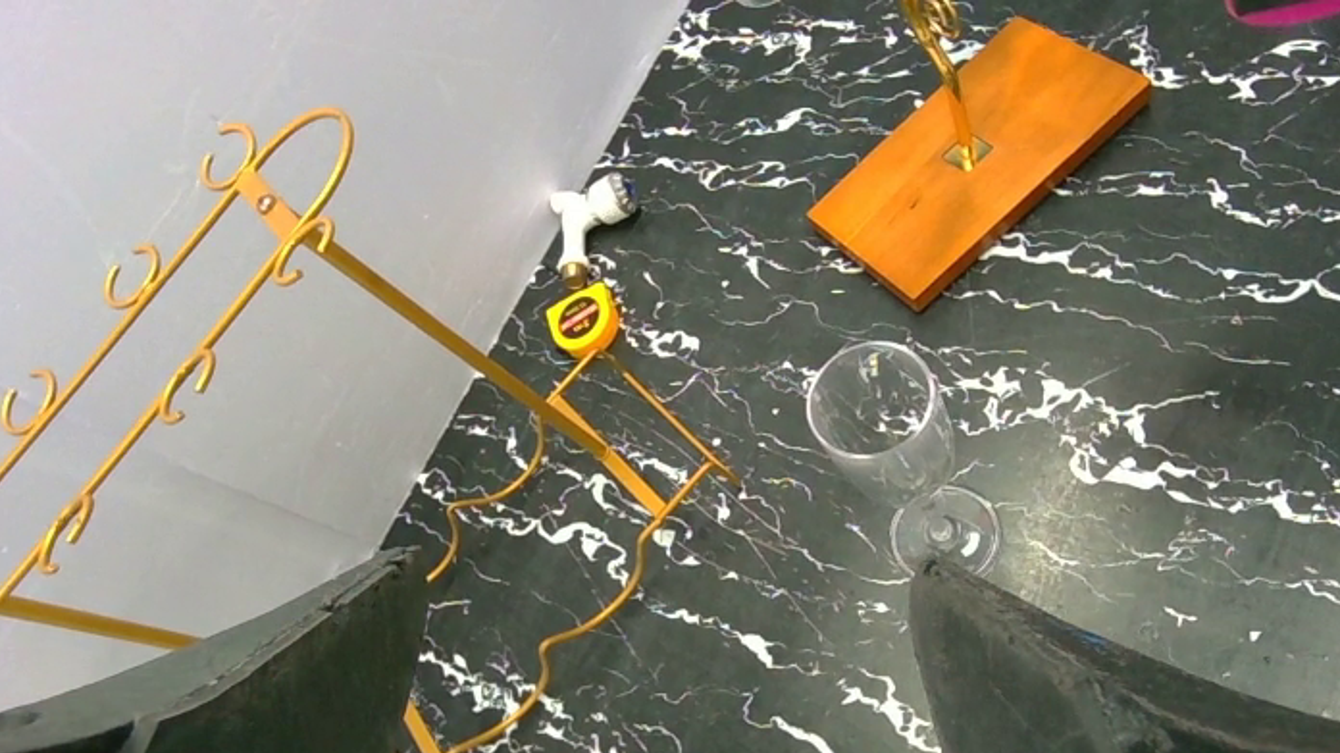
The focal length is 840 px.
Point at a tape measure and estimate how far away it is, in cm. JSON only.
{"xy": [582, 318], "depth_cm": 69.5}
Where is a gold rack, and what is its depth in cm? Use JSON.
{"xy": [299, 230], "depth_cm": 34.6}
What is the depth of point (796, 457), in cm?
58.6
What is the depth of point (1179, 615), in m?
0.453
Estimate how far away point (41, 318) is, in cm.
48.8
